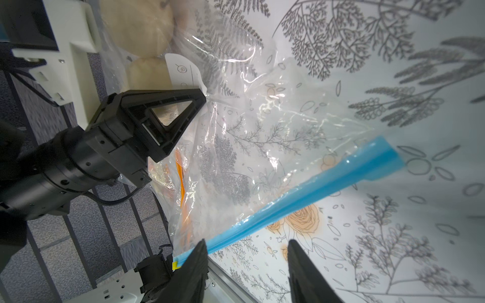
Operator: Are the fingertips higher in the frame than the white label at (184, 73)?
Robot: no
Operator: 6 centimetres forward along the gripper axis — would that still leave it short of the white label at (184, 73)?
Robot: yes
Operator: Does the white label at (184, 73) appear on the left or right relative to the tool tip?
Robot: left
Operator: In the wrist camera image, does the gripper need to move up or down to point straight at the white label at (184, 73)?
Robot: up
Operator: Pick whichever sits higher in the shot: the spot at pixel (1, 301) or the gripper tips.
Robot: the gripper tips
